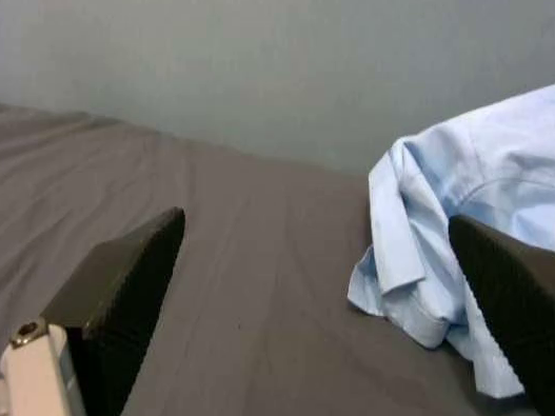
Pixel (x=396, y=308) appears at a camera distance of 35 cm.
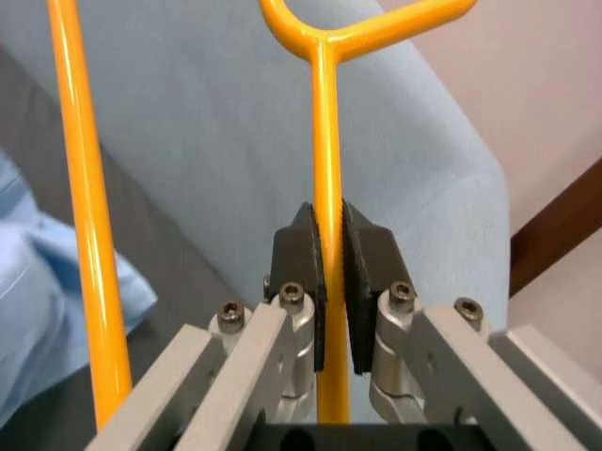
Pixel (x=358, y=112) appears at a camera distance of 39 cm.
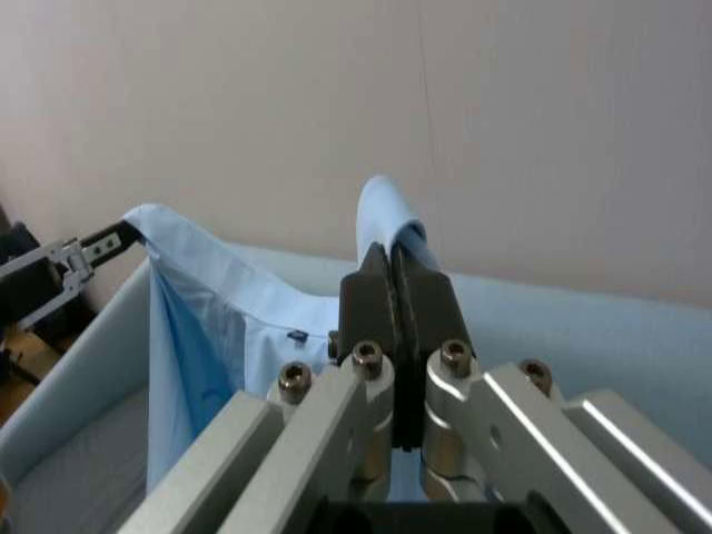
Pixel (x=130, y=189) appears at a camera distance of 164 cm.
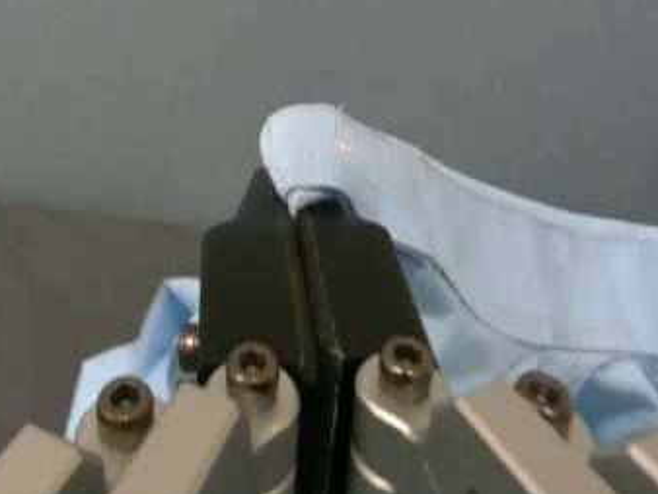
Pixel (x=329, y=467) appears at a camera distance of 11 cm.
